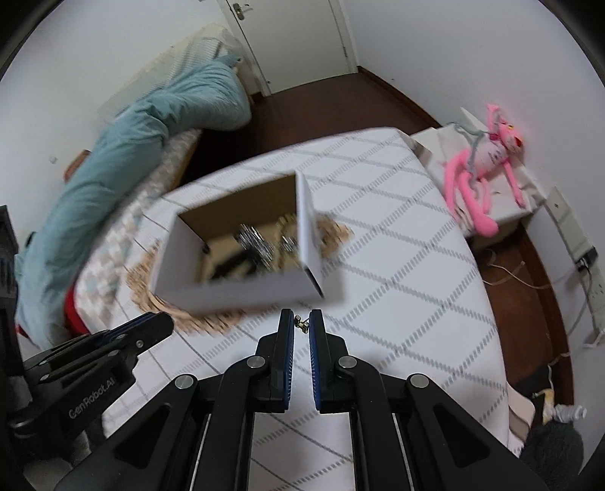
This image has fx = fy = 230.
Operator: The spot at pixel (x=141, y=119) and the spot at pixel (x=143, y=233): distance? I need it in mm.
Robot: 393 mm
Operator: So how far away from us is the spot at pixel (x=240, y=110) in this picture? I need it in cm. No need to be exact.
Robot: 108 cm
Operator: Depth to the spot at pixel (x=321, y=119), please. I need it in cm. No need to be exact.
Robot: 128 cm
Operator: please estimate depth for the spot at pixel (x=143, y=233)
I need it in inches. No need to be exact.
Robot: 17 in
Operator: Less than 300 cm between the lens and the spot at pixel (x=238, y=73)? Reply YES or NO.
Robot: YES
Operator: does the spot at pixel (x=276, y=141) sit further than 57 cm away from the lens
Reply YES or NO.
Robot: YES
